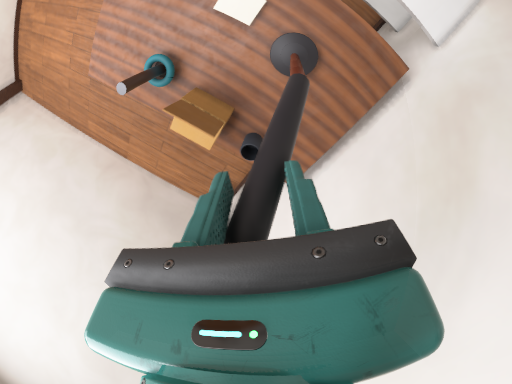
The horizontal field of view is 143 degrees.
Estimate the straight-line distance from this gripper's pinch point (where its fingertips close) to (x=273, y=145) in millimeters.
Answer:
27

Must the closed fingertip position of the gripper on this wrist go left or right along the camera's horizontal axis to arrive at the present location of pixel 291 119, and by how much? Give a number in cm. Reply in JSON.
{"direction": "right", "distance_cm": 2.9}

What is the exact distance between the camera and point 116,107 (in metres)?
1.490

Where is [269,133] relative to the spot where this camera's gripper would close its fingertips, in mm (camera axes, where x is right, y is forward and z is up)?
(9, 10, 37)

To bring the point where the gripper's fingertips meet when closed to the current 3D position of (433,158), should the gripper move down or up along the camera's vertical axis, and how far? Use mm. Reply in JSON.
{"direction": "up", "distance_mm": 63}

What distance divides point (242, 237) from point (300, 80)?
0.187m

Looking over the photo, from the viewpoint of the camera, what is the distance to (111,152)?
185.7cm

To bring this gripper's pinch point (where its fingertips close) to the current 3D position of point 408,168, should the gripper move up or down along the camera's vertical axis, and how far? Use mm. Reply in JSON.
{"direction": "up", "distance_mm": 45}

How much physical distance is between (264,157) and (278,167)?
0.013 metres

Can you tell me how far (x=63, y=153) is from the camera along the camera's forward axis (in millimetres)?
1476

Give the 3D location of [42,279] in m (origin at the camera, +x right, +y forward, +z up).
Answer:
(-1.674, 0.858, -0.686)

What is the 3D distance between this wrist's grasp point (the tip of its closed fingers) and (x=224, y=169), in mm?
1733

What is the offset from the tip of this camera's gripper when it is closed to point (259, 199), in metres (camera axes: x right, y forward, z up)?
(0.001, -0.022, -0.015)

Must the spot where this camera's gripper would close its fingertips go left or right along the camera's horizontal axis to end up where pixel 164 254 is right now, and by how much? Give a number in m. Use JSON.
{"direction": "left", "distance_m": 0.036}

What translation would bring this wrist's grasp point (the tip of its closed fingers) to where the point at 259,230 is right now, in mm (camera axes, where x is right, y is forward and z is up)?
(0, -30, -34)

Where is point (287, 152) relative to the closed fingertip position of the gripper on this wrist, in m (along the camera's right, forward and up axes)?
(0.023, 0.003, 0.020)

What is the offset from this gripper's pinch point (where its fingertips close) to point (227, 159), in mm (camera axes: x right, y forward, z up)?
(-251, 1611, 274)

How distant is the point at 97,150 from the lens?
175.9 cm

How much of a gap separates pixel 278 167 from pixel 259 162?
0.046 feet

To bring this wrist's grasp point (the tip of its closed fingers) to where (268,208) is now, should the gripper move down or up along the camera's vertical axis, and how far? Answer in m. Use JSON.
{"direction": "down", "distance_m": 0.021}
